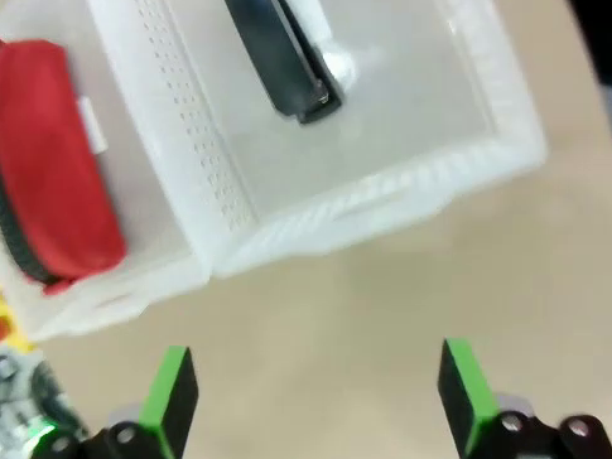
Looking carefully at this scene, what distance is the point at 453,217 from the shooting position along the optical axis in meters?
0.31

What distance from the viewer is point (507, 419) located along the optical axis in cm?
9.2

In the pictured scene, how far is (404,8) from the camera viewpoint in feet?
0.92

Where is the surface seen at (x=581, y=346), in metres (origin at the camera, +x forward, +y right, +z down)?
(0.315, 0.221, 0.095)

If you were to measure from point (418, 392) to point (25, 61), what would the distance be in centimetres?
41.9

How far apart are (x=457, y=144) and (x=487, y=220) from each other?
0.192ft

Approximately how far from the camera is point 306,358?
373 mm

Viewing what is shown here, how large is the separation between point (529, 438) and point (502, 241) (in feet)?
0.81

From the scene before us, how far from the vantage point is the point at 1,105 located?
0.916ft

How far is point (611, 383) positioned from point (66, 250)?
0.45m

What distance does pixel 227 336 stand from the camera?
1.264 feet

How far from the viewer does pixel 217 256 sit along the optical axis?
28.7 centimetres

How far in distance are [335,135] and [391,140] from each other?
0.04 m

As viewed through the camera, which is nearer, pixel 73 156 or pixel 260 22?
pixel 260 22

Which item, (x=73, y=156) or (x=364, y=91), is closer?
(x=364, y=91)

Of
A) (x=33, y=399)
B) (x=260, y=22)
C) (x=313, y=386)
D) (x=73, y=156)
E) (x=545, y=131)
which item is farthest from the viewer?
(x=33, y=399)

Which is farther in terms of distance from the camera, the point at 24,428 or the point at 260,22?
the point at 24,428

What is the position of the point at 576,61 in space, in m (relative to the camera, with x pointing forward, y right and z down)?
(0.262, 0.185, -0.115)

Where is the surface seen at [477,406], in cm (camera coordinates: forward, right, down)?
(9.8, 4.1, 4.2)

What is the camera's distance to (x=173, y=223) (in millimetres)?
365

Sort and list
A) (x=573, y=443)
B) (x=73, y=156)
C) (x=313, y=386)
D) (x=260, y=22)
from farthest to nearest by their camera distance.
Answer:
(x=313, y=386), (x=73, y=156), (x=260, y=22), (x=573, y=443)

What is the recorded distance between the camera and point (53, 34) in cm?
34.4

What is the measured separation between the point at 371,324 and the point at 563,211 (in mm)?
169
